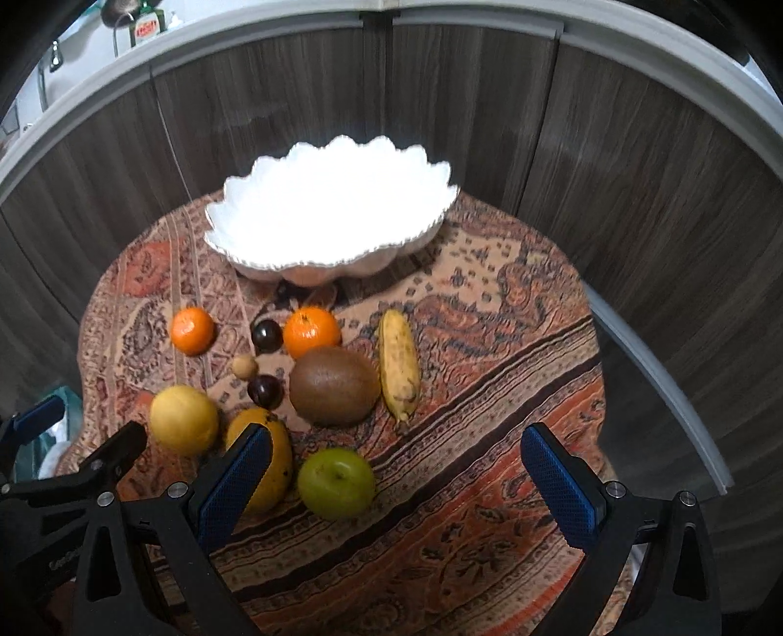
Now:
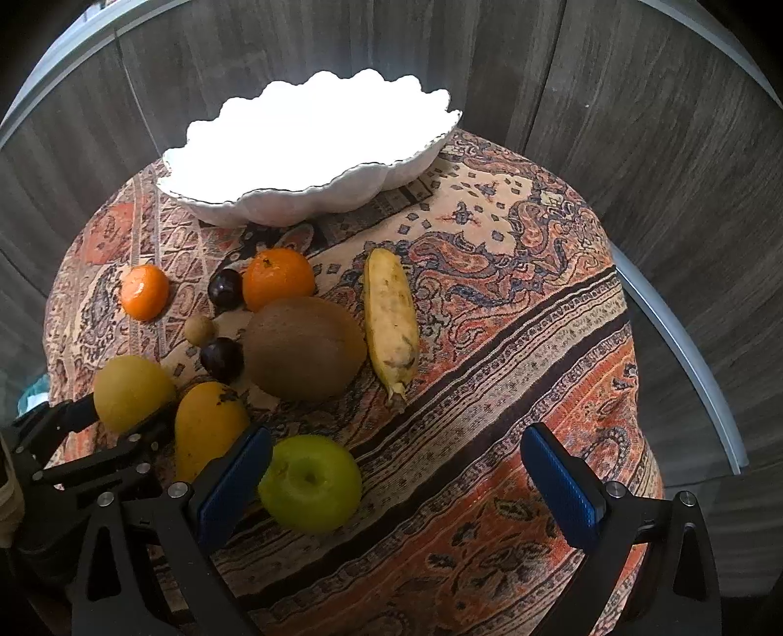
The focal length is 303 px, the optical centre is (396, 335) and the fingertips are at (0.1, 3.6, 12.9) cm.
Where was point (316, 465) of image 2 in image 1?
[342, 468]
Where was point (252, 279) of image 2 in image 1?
[293, 331]
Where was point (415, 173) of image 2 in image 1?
[421, 245]
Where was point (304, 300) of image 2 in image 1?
[333, 349]
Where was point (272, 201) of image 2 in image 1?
[309, 271]
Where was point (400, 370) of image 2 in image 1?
[405, 403]
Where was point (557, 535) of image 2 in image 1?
[524, 534]
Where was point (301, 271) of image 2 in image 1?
[330, 326]
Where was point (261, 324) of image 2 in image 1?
[302, 367]
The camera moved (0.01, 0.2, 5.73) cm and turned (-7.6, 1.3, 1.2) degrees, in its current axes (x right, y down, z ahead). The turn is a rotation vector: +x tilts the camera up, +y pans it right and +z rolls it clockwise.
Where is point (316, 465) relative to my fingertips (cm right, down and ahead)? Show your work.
Match in image 1: (342, 468)
Lens distortion: small
Corrected for the turn = (342, 468) rotated by (7.6, -1.3, -1.2) degrees = (340, 424)
Parallax in y = 424 - 465 = -41 px
Pixels from centre = 424 - 335 = 89 px
Depth = (focal length * move down - pixels from centre * move ahead) / parallax = (303 * 0.2 - 89 * 5.73) / (-41) = (60.6 - 509.97) / (-41) = -449.37 / (-41) = 11.0 cm
Right of the camera ≈ -3.2 cm
Down from the camera ≈ 5.2 cm
From the fingertips = (right, down, depth) - fingertips = (-3.2, 5.2, 11.0) - (0.1, 3.6, 12.9) = (-3.3, 1.6, -1.9) cm
Between the fingers? maybe
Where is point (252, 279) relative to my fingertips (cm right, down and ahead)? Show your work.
Match in image 1: (293, 331)
Lens distortion: too large to triangulate
Depth ≈ 16.3 cm
Right of the camera ≈ -8.5 cm
Down from the camera ≈ -3.4 cm
From the fingertips = (right, down, depth) - fingertips = (-8.5, -3.4, 16.3) - (0.1, 3.6, 12.9) = (-8.6, -7.0, 3.4) cm
Between the fingers? no
